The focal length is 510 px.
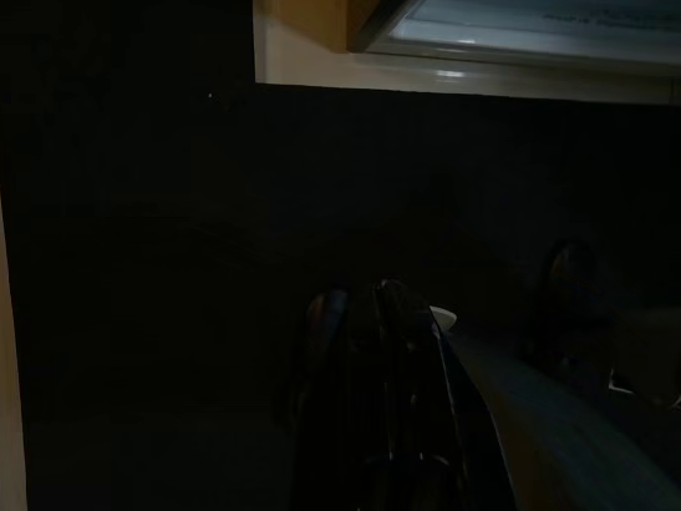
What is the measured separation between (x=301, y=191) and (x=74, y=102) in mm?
290

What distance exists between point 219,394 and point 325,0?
0.522 m

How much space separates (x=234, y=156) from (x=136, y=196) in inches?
5.09

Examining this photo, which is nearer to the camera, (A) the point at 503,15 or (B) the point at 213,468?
(A) the point at 503,15

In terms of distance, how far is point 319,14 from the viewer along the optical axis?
0.636 metres

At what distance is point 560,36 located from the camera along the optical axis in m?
0.581

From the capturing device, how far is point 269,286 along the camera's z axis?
657 mm

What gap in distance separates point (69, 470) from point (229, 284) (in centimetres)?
31.1

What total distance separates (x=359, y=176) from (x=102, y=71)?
335mm

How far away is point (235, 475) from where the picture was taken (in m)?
0.678

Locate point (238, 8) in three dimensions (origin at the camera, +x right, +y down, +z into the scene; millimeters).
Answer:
(-126, -305, 622)

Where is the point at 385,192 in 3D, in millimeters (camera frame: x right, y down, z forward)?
(60, -83, 670)

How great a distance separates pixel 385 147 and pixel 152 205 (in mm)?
303

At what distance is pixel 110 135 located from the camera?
61.7cm

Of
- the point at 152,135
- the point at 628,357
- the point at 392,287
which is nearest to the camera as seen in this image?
the point at 392,287

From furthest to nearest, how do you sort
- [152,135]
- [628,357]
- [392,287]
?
[152,135]
[628,357]
[392,287]

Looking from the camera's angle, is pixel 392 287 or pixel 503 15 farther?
pixel 503 15

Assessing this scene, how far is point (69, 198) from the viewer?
0.619 metres

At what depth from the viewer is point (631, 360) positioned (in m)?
0.482

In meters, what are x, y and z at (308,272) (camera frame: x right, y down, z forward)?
(-0.042, 0.022, 0.663)

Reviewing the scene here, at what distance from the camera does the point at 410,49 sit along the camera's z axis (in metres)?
0.611

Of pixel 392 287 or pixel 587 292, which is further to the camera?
pixel 587 292

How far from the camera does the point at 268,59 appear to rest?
632 millimetres
